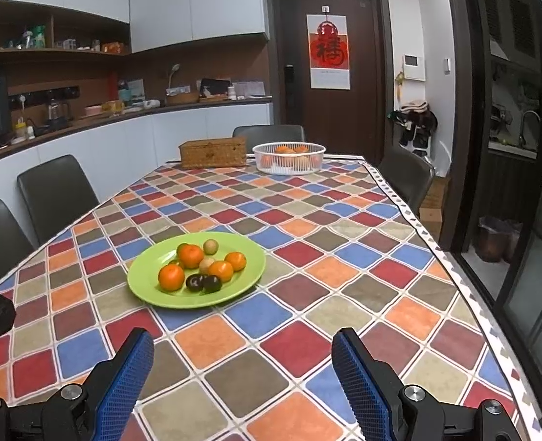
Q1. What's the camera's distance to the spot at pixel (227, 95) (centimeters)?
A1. 219 cm

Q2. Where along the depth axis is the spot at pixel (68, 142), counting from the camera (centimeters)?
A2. 123 cm

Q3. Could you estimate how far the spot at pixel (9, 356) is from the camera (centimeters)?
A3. 27 cm

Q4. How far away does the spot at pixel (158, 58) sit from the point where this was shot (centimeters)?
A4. 217 cm

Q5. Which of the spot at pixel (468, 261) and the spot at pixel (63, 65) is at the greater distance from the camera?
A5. The spot at pixel (468, 261)

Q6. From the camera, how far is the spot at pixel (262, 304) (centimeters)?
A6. 40 cm

